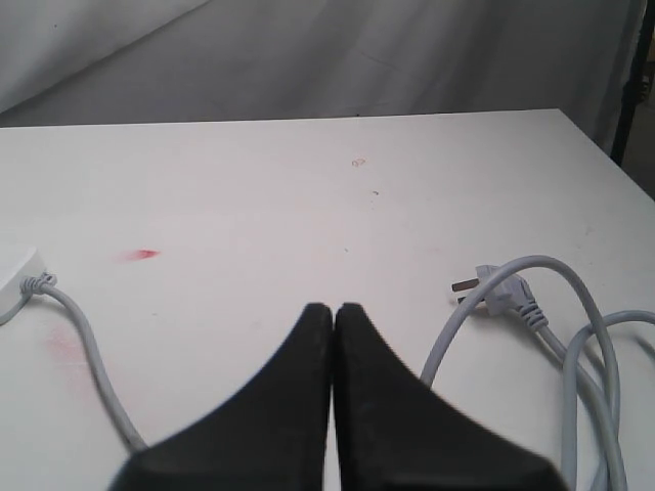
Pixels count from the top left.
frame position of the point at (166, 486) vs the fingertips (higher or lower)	lower
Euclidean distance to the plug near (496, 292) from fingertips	10 inches
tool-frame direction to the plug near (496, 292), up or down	down
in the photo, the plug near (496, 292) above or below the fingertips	above
